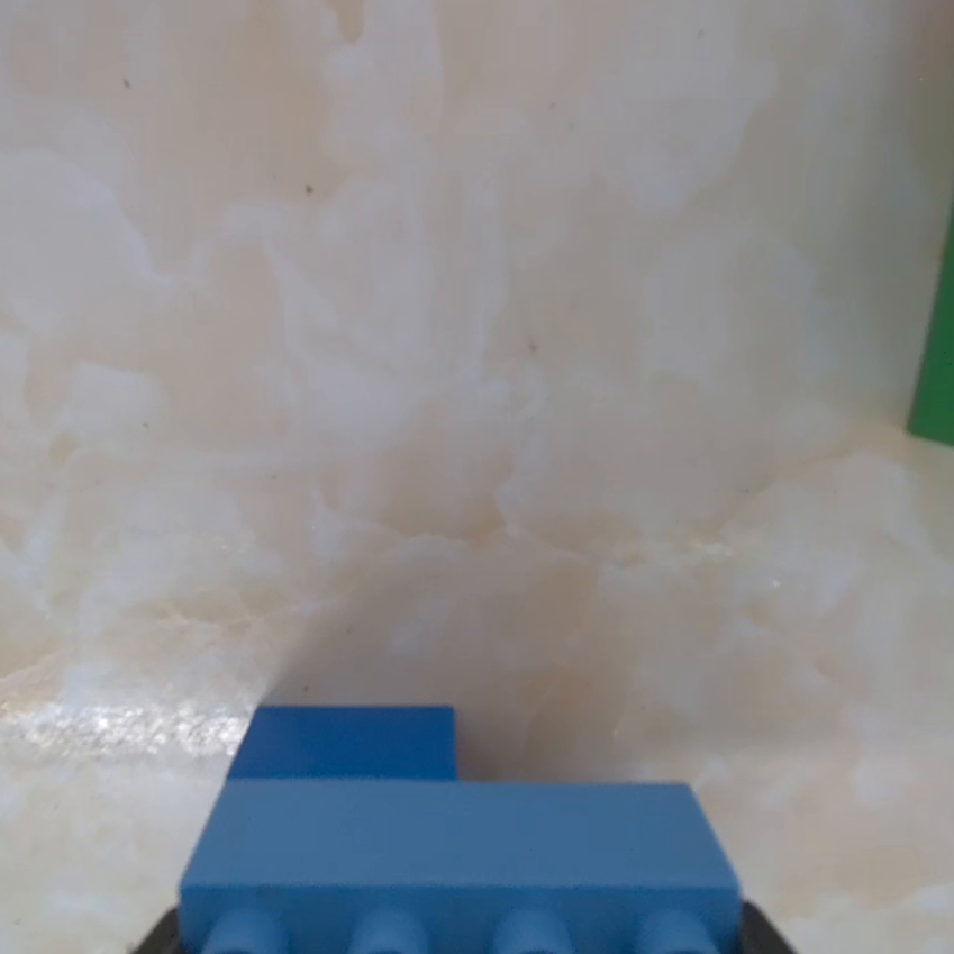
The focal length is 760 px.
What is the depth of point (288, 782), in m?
0.093
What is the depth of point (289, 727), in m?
0.110
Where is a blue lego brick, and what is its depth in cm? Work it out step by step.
Location: (305, 741)
Edges: (242, 742), (455, 743)
Size in the image = sqrt((455 - 242)^2 + (743 - 742)^2) = 213 px
True size: about 3.0 cm
Distance = focal length * true size / size in the image = 760 * 3.0 / 213 = 10.7 cm
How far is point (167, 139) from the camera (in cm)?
9.5
